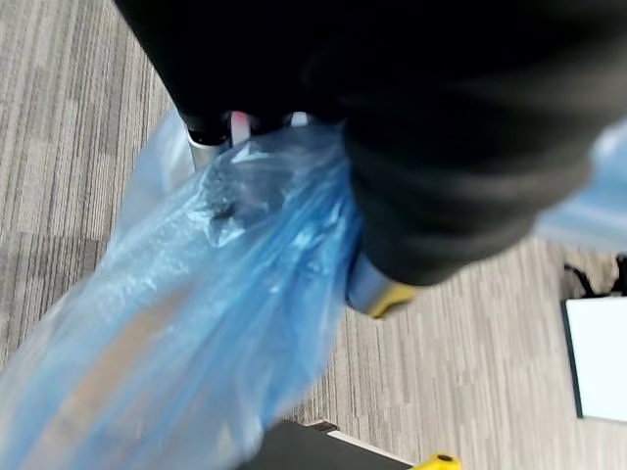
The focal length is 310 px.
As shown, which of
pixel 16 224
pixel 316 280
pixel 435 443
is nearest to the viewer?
pixel 316 280

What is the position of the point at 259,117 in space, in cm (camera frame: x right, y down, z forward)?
(-1.9, -4.2, 9.6)

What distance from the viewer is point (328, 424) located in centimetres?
74.1

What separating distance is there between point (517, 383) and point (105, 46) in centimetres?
178.5

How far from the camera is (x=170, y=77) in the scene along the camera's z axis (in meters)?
0.08

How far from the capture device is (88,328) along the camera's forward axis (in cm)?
10.3

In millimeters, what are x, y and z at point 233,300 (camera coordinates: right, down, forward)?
(-27, 15, 97)

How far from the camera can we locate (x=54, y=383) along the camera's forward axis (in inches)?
4.41

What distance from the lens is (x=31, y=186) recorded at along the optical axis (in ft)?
1.53

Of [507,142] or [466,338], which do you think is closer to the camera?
[507,142]

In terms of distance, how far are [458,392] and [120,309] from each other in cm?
121.8

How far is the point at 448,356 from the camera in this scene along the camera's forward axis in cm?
107.0

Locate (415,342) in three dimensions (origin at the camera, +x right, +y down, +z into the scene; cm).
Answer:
(31.0, 28.7, 97.8)

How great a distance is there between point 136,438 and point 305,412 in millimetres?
681

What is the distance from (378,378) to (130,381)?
2.793 feet

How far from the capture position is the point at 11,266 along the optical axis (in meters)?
0.44

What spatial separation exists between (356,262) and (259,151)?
0.168 ft

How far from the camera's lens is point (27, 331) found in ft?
1.46

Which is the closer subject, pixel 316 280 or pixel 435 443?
pixel 316 280

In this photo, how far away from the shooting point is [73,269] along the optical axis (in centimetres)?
48.5

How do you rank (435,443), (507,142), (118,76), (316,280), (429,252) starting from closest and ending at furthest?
(507,142) < (429,252) < (316,280) < (118,76) < (435,443)

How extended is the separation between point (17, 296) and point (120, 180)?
9.10 inches

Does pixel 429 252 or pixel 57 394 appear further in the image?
pixel 57 394
